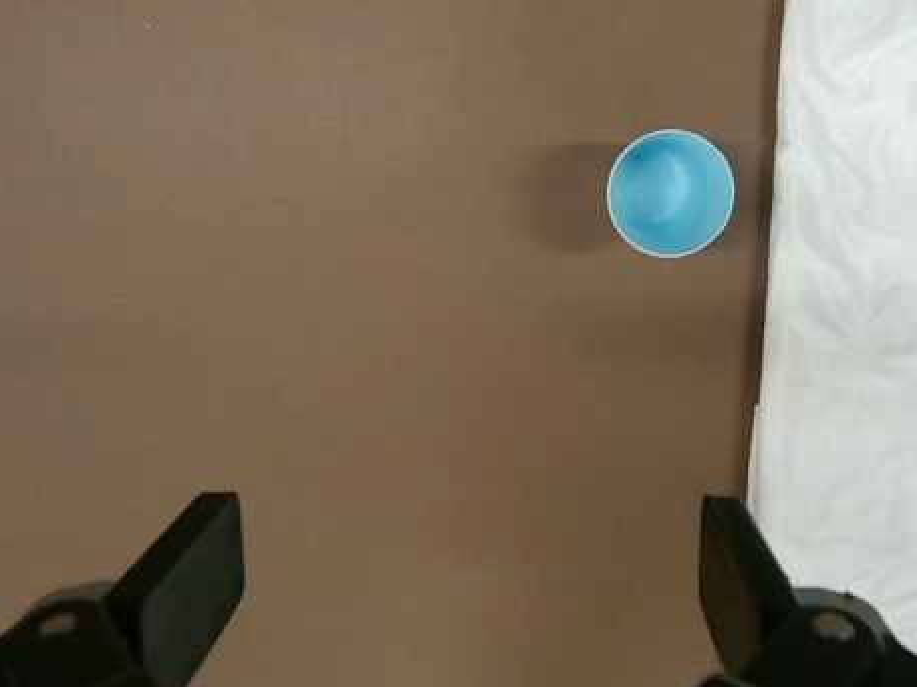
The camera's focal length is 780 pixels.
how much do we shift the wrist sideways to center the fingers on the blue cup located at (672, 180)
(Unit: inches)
4.5 in to the right
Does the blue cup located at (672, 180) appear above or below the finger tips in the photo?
above
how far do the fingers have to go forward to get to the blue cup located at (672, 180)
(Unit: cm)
approximately 38.6 cm
